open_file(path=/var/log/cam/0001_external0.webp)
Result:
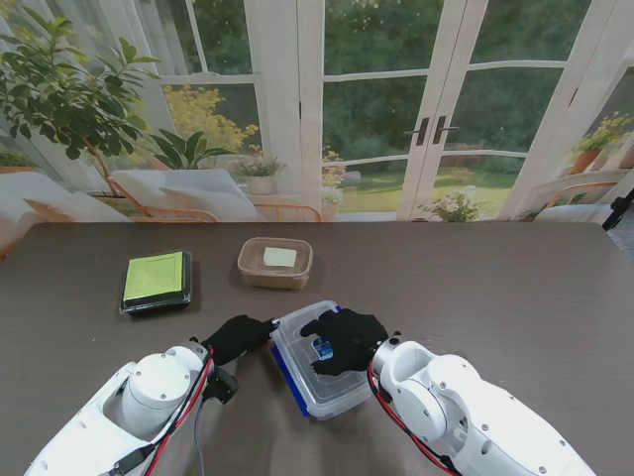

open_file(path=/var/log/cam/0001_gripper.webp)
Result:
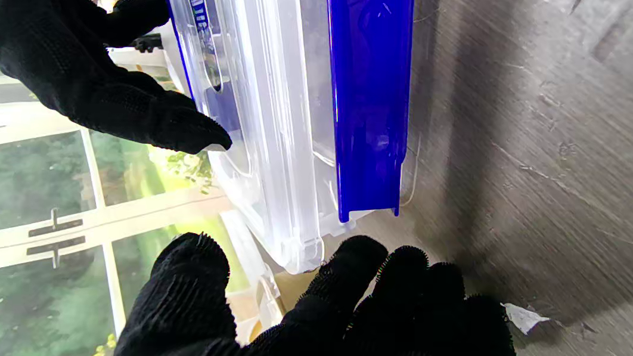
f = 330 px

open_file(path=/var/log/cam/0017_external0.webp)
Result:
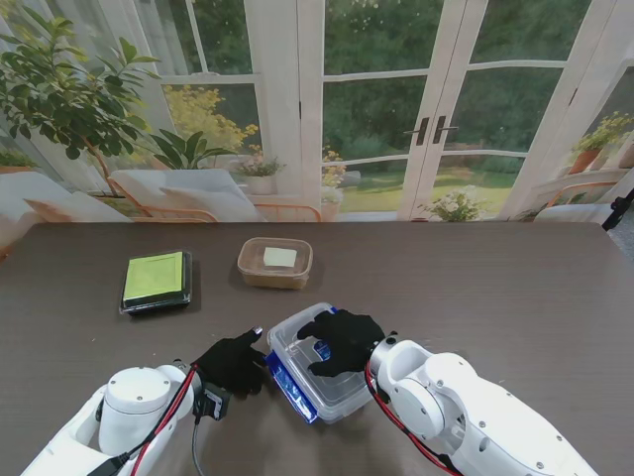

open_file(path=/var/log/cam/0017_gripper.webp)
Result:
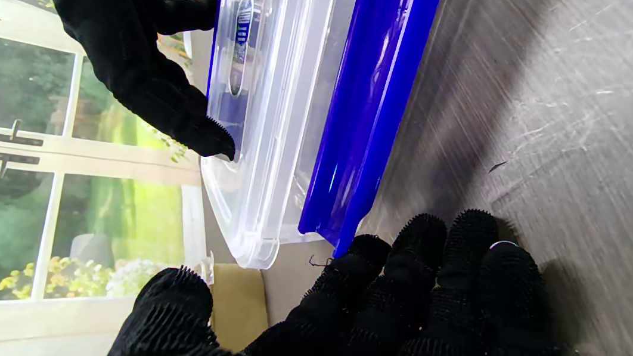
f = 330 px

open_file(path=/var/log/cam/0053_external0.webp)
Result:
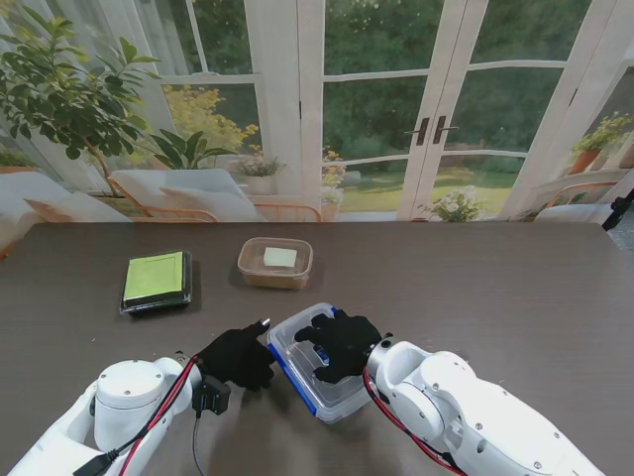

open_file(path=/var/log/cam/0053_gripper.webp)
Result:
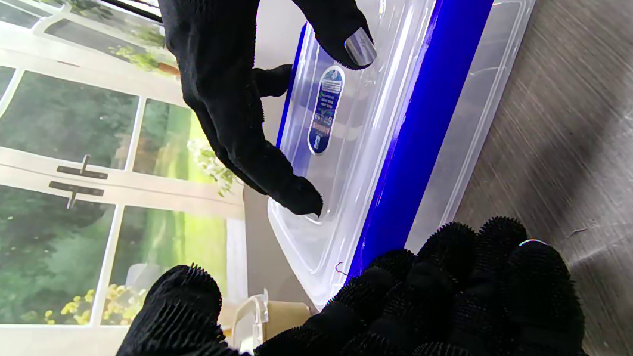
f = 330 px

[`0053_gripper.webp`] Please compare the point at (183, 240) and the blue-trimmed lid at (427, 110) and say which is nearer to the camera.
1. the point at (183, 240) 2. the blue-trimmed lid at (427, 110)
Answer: 2
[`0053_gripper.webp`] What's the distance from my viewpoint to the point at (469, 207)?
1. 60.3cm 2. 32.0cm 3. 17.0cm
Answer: 3
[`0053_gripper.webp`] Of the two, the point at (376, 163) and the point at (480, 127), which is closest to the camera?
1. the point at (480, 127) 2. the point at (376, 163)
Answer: 2
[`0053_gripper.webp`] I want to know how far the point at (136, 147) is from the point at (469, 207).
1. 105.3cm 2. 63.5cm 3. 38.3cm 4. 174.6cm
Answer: 2
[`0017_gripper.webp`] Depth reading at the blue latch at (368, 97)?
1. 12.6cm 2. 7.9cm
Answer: 1
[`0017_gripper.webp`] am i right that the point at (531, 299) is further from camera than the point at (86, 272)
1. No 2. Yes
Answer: 1
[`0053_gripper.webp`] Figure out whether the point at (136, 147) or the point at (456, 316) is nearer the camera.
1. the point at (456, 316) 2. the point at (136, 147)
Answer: 1
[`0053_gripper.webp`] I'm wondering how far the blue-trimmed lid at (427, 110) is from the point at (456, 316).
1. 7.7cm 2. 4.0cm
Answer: 1
